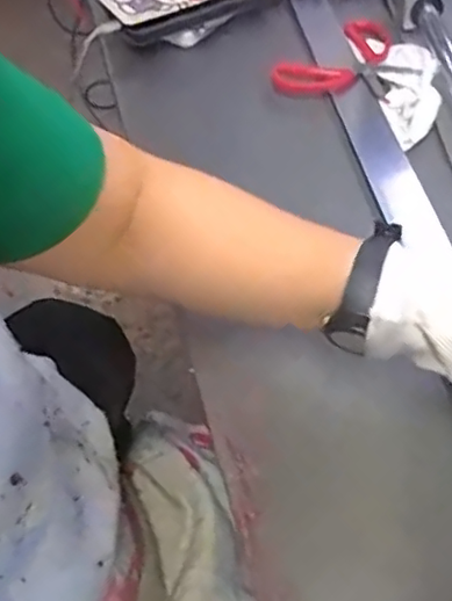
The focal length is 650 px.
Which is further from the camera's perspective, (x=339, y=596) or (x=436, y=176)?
(x=436, y=176)

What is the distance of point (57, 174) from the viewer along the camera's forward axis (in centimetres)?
31.8

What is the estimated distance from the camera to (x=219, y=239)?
35.7 cm

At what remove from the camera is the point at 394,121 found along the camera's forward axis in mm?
565

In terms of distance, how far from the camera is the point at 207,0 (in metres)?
0.66

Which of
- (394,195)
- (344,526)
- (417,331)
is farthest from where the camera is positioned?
(394,195)

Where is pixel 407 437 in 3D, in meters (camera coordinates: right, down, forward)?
(0.109, 0.083, 0.379)

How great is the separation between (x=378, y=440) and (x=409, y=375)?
4.7 centimetres

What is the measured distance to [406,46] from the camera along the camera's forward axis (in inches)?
24.54

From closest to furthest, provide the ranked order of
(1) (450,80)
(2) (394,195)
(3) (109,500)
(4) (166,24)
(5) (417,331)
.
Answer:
(5) (417,331) → (3) (109,500) → (2) (394,195) → (1) (450,80) → (4) (166,24)

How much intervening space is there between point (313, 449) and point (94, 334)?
9.62 inches

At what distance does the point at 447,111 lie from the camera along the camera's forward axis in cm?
55.4

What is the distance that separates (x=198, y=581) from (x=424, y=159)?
387 mm

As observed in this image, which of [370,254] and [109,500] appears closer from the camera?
[370,254]

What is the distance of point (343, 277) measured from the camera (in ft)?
1.10

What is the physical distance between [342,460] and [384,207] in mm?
213

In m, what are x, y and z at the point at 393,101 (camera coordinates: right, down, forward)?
(0.149, -0.175, 0.581)

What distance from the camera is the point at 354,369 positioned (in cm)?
41.0

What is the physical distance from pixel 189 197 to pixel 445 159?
0.871ft

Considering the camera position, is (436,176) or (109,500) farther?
(436,176)

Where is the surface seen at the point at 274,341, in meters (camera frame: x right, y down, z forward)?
(0.034, 0.028, 0.441)

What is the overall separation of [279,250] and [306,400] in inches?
4.22

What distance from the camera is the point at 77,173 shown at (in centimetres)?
32.9
